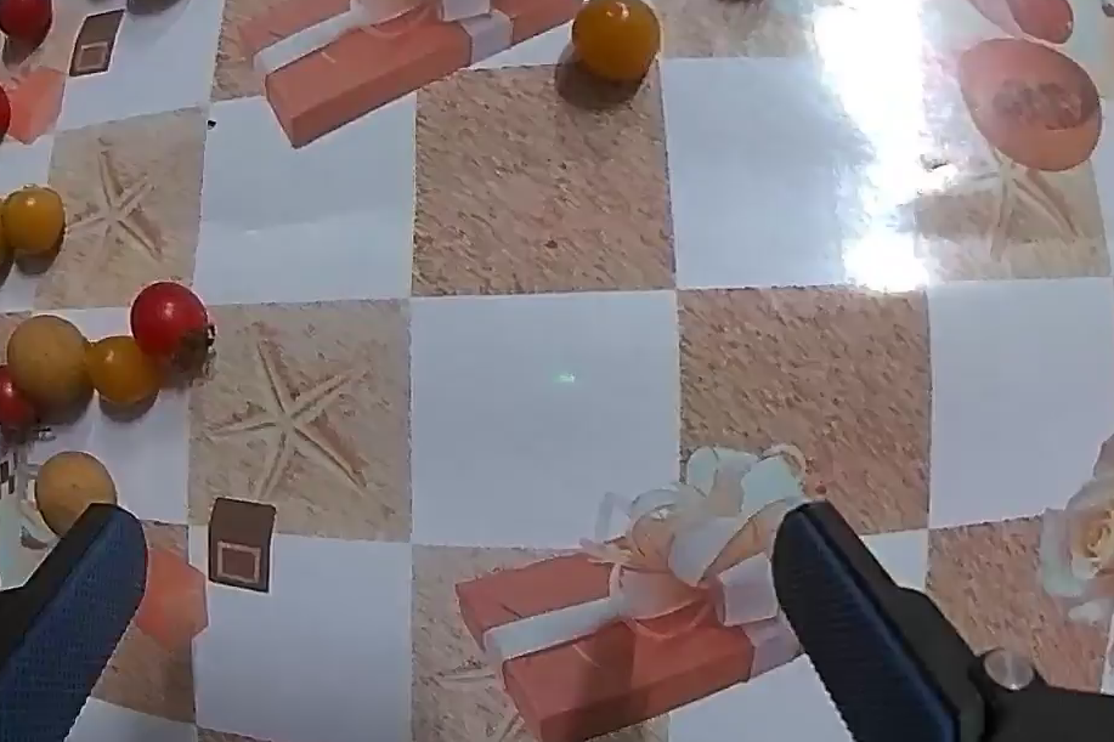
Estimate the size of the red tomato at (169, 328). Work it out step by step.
Actual span ≈ 2.0 cm
Edges: (155, 357), (189, 289)
Span in the image = √((189 - 155)² + (357 - 289)²) = 76 px
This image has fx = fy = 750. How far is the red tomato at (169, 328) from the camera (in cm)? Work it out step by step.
Depth = focal length × actual span / span in the image = 750 × 2.0 / 76 = 19.7 cm
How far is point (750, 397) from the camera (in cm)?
17.1
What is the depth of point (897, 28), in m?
0.176
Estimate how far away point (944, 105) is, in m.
0.170
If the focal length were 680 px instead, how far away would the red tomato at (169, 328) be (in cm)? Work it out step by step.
Depth = focal length × actual span / span in the image = 680 × 2.0 / 76 = 17.9 cm
